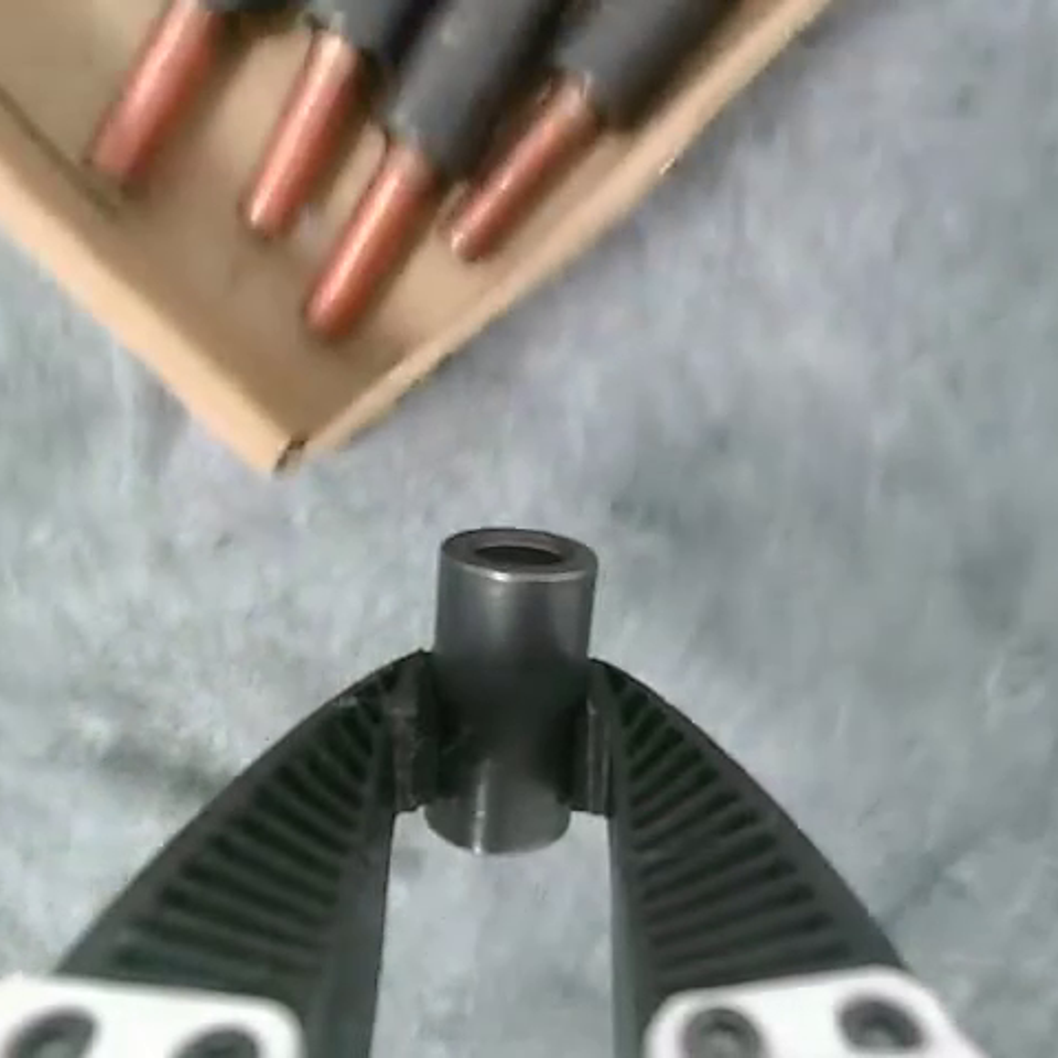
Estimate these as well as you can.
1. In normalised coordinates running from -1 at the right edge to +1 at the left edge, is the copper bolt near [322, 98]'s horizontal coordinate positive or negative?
positive
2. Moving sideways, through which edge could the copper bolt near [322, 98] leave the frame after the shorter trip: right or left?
left
